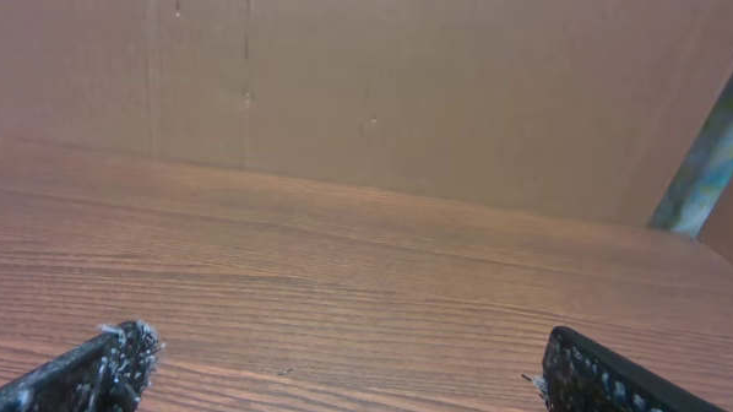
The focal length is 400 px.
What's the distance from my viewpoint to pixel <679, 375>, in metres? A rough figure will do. 0.37 metres from the camera.
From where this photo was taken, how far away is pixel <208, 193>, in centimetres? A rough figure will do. Around 54 centimetres.
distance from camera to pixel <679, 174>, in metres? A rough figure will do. Around 0.63 metres.
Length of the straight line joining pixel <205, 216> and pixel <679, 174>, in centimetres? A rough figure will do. Around 70 centimetres, point to point.
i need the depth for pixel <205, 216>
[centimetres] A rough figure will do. It's roughly 49 centimetres from the lens.
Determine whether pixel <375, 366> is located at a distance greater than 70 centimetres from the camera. no
